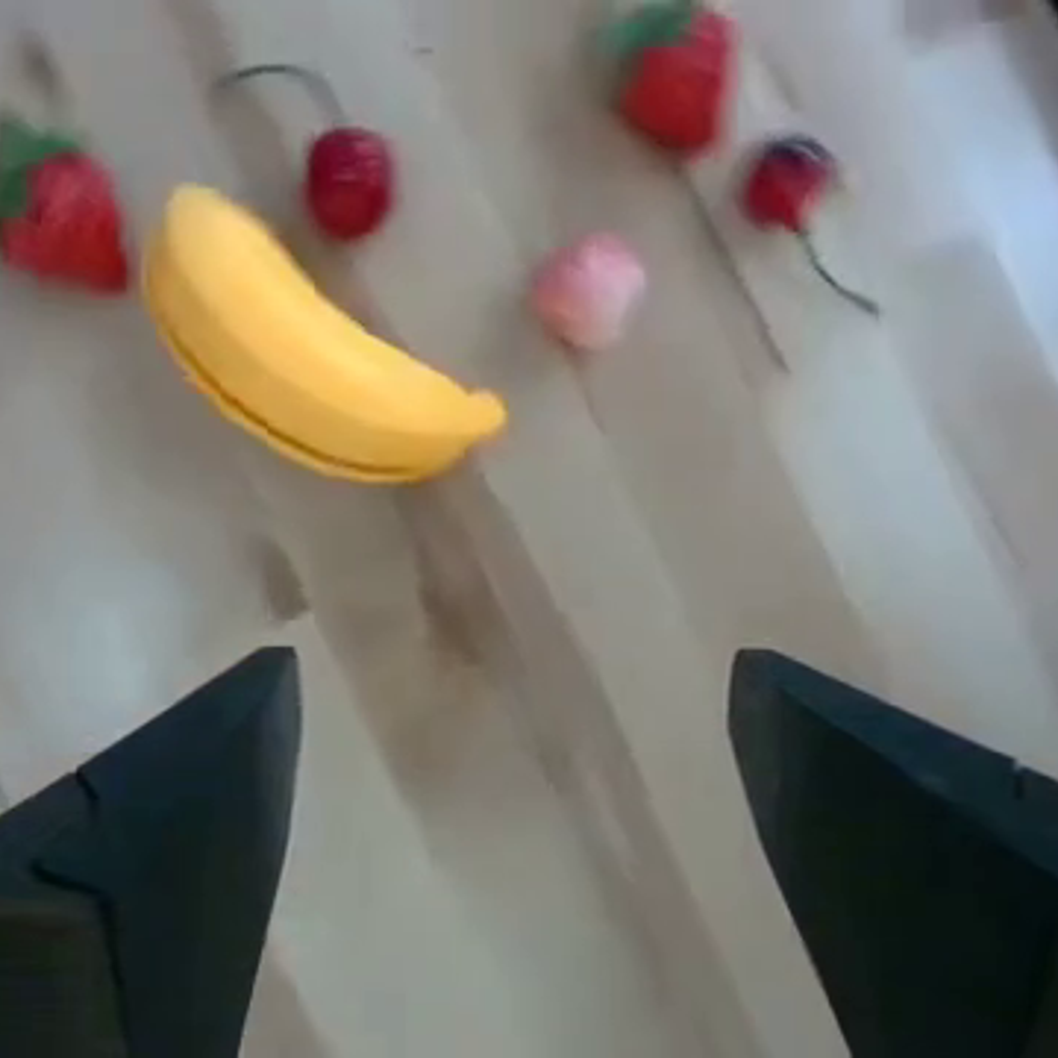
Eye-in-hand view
Query: Tell me if the yellow banana near 301,371 would slide into a 17 mm opening without touching the sides.
A) Yes
B) No
Result: B) No
Query: Before I go further, how long is the yellow banana near 301,371?
A) 86 mm
B) 55 mm
Result: A) 86 mm
Query: How far are the strawberry near 57,216 and the yellow banana near 301,371 from each other?
A) 64 mm
B) 43 mm
Result: A) 64 mm
